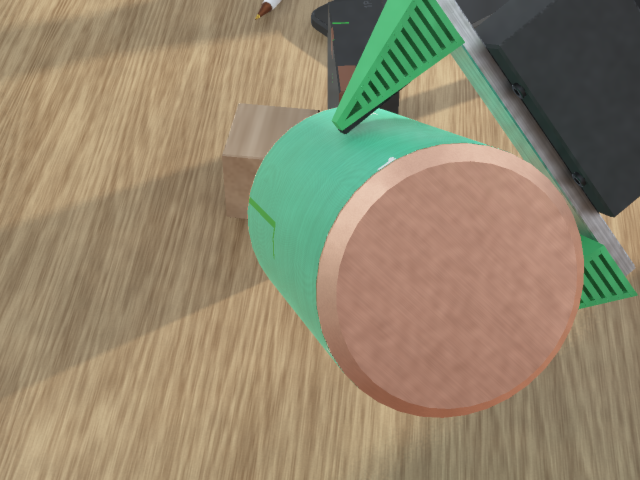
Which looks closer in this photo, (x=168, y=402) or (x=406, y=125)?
(x=406, y=125)

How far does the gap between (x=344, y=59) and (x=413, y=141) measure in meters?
0.218

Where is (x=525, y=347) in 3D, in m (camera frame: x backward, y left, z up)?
(-0.296, -0.055, -0.029)

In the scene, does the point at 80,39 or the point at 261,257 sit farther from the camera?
the point at 80,39

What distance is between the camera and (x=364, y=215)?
0.910ft

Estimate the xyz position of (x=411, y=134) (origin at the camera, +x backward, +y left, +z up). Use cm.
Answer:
(-30.4, -2.5, 2.9)

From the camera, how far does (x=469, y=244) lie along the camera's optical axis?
28.6cm

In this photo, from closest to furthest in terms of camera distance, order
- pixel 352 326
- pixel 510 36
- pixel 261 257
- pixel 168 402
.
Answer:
pixel 352 326 → pixel 510 36 → pixel 261 257 → pixel 168 402

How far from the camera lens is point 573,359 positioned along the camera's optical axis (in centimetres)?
48.4

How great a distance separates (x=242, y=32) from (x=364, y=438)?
299mm

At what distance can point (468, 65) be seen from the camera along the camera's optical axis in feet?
1.087

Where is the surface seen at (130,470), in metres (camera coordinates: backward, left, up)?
(-0.443, 0.075, -0.092)

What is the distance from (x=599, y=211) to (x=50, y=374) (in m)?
0.251

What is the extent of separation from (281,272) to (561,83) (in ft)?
0.324

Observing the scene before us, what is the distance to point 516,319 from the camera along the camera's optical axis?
29.3 centimetres

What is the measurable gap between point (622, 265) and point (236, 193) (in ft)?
0.759

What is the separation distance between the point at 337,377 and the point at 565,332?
7.48 inches

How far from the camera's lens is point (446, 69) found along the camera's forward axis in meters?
0.636

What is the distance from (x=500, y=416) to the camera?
0.462m

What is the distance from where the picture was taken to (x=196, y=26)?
0.667 m

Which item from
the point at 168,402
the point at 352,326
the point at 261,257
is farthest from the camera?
the point at 168,402

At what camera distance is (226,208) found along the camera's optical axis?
0.543m

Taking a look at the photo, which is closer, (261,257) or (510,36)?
(510,36)
